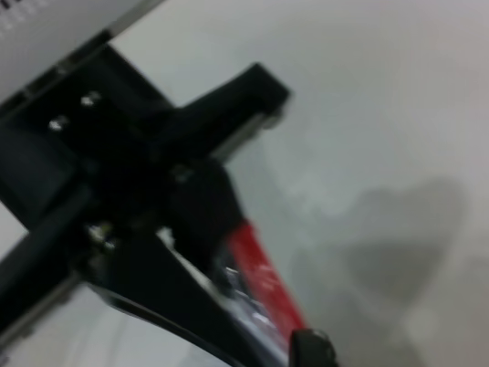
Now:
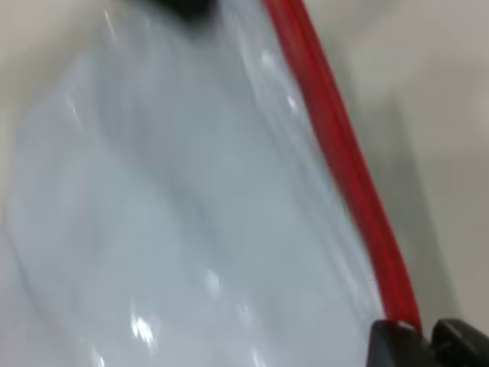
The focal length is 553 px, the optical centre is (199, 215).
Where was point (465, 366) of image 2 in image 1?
on the gripper
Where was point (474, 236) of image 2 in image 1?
out of view
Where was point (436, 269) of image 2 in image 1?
out of view
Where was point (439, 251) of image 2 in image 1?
out of view
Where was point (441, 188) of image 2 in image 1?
out of view
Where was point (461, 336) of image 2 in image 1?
on the gripper
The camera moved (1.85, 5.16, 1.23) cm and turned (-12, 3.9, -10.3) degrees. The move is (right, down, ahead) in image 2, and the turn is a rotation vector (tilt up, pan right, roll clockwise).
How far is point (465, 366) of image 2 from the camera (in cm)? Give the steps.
Same point in image 1: it moves with the camera, so can't triangulate
Depth by eye ≈ 10.4 cm
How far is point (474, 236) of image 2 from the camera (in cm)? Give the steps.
Same point in image 1: out of view, so can't triangulate
Depth by eye ≈ 17.8 cm
